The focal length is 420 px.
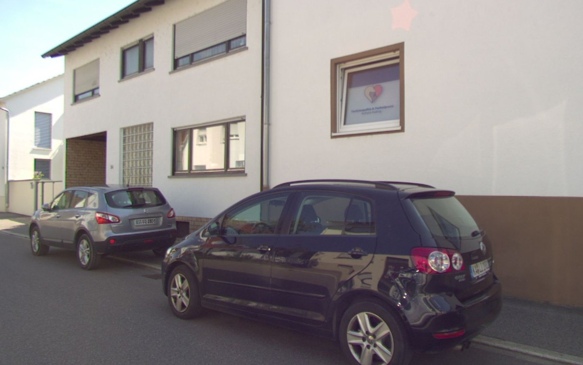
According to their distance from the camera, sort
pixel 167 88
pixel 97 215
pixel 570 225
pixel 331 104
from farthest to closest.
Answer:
pixel 167 88
pixel 97 215
pixel 331 104
pixel 570 225

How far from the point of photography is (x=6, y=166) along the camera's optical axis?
2511cm

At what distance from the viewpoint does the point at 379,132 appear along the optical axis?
672 cm

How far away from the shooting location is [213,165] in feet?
34.6

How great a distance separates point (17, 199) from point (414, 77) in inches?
955

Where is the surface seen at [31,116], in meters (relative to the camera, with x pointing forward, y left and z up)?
(26.07, 15.68, 3.86)

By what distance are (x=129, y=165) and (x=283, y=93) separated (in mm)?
7048

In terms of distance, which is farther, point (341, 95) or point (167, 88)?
point (167, 88)

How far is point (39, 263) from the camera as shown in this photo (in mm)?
8688

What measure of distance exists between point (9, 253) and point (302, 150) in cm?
767

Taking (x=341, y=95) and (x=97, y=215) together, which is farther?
(x=97, y=215)

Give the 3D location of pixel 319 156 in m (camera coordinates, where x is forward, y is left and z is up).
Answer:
(7.55, -0.51, 0.46)

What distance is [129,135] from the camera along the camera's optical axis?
520 inches

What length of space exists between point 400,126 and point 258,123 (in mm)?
3576

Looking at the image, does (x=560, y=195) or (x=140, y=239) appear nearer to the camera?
(x=560, y=195)

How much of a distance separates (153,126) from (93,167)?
677 cm

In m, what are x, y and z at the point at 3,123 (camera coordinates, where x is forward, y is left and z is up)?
(25.48, 16.98, 3.41)

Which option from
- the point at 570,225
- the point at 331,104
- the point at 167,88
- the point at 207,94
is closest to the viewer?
the point at 570,225

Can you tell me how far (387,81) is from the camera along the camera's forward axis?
22.9 ft

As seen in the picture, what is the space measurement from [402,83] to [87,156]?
1444cm

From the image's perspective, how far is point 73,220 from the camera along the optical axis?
8531 mm

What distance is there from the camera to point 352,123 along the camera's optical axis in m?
7.27

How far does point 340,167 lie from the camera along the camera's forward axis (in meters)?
7.25
